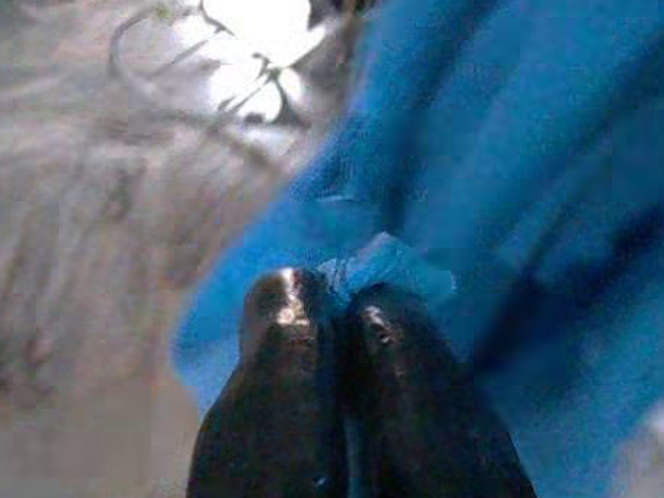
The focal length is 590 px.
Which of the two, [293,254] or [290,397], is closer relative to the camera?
[290,397]

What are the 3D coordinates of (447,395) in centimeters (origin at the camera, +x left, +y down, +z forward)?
(-1.3, 1.7, 6.6)

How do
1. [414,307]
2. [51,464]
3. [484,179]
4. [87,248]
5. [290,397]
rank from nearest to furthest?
[290,397]
[414,307]
[484,179]
[51,464]
[87,248]

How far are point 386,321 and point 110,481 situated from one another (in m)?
0.860

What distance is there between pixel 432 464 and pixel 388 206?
0.063 meters

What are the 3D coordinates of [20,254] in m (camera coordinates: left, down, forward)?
(0.614, 0.010, 1.116)

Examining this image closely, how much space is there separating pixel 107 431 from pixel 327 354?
899 mm

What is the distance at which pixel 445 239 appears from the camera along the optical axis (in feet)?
0.366

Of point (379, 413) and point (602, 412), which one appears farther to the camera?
point (602, 412)

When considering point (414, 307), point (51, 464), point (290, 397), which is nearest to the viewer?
point (290, 397)

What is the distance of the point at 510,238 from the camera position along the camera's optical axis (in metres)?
0.112

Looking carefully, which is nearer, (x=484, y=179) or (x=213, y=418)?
(x=213, y=418)

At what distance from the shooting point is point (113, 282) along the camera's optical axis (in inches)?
42.27

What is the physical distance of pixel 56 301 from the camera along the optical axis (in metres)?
1.035

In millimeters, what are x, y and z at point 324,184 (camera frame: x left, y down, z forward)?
(2, -13, 120)

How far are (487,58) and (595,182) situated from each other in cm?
2.9

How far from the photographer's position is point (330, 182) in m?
0.119

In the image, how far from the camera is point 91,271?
1.093 m

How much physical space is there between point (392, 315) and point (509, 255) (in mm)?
42

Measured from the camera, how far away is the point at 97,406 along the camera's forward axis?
885 mm

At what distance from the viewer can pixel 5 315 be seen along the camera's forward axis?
1003mm

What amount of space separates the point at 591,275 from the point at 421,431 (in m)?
0.064

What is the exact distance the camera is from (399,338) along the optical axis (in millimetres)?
75
